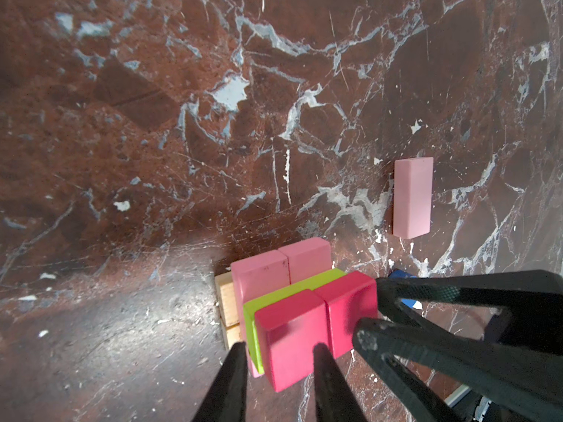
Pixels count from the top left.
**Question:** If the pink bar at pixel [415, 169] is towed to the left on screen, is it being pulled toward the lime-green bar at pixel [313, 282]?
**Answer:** Yes

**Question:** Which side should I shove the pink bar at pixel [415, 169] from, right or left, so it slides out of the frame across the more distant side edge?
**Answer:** Right

